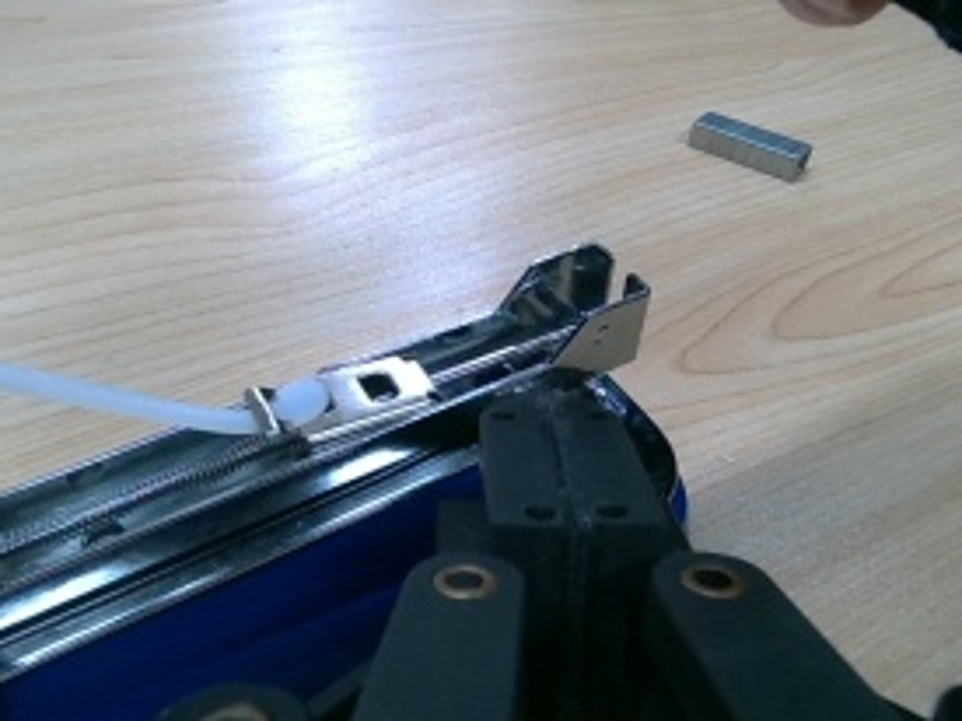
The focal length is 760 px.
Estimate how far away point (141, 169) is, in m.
0.215
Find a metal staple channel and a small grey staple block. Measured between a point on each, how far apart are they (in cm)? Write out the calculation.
Metal staple channel: pixel (302, 435), depth: about 9.7 cm
Small grey staple block: pixel (746, 148), depth: about 23.5 cm
Difference across the image: about 13.8 cm
Depth difference = 23.5 - 9.7 = 13.8 cm
Total distance = sqrt(difference across the image^2 + depth difference^2) = sqrt(13.8^2 + 13.8^2) = 19.5 cm
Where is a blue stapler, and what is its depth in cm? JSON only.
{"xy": [124, 579], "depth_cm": 9.1}
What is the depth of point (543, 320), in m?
0.103
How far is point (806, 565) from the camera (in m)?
0.130
